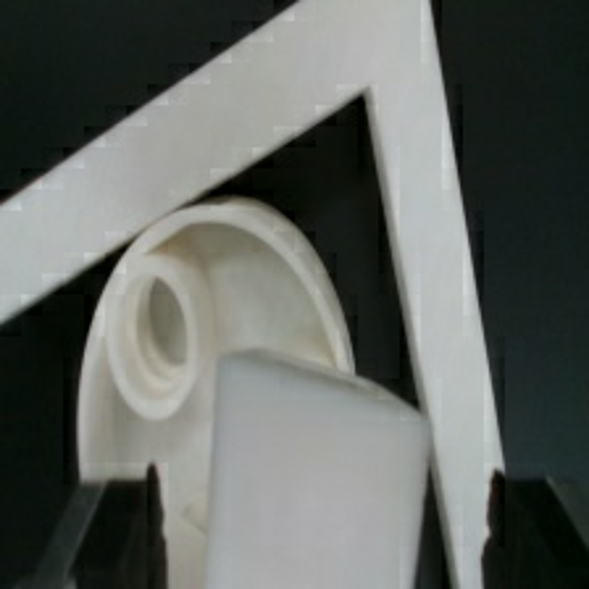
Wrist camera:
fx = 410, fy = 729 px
i need the depth for the seat seen at column 251, row 290
6.1 inches
For this image, is the spot at column 332, row 482 less than 4.5 inches away from the camera? (yes/no)
yes
I'd like the distance from the camera to the spot at column 450, row 535.
5.5 inches
what depth is the spot at column 440, row 332 at
5.2 inches
What distance is the spot at column 427, row 240 from the camera at?
5.1 inches
What's the length of the vector from the seat seen at column 251, row 290 to the spot at column 332, row 482?
3.7 inches
